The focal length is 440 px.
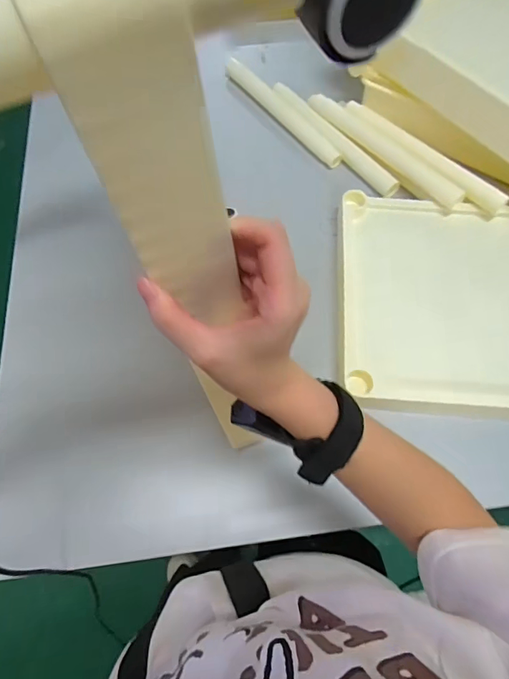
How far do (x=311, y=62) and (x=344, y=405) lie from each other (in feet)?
2.691

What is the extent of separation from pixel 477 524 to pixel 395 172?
22.50 inches

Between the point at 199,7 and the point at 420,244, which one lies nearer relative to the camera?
the point at 199,7

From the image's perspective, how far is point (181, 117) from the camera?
150 mm

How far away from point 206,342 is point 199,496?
1.339 feet

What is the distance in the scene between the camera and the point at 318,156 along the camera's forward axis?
75.8 centimetres

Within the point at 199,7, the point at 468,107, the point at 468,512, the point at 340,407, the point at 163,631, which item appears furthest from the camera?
the point at 468,107

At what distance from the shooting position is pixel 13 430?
560 millimetres

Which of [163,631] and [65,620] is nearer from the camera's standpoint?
[163,631]

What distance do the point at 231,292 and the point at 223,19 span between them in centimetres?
13.0

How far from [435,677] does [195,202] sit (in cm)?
21.6

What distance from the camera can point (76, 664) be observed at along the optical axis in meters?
0.586

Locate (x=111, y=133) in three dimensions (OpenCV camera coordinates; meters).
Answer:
(-0.047, -0.068, 0.143)

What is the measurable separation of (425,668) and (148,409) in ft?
1.703

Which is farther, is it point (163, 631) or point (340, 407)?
point (163, 631)

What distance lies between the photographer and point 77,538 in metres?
0.517

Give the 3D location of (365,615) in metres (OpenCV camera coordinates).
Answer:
(0.062, 0.153, 0.242)

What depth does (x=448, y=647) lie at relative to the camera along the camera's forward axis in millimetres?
199

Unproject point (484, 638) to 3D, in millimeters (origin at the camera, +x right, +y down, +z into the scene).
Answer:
(110, 142, 208)

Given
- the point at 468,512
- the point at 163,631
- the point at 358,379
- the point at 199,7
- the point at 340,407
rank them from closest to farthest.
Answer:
1. the point at 199,7
2. the point at 340,407
3. the point at 468,512
4. the point at 163,631
5. the point at 358,379

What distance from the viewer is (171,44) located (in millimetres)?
132

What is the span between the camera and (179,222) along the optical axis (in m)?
0.188

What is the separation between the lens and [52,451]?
1.859 feet
